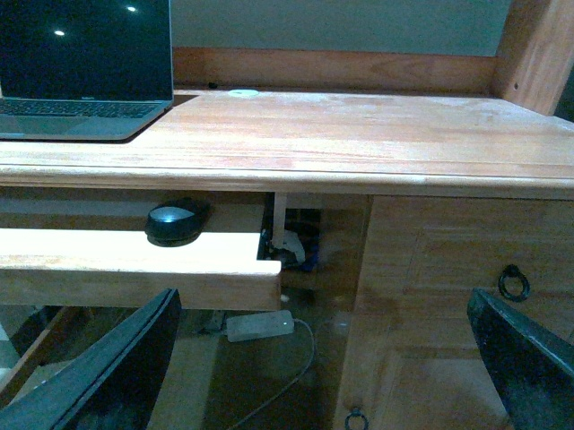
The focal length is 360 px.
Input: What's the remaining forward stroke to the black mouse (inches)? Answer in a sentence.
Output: The along-axis distance from the fingertips to the black mouse works out to 8.2 in.
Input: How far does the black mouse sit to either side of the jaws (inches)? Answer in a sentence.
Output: The arm's lateral step to align the jaws with the black mouse is 4.4 in to the left.
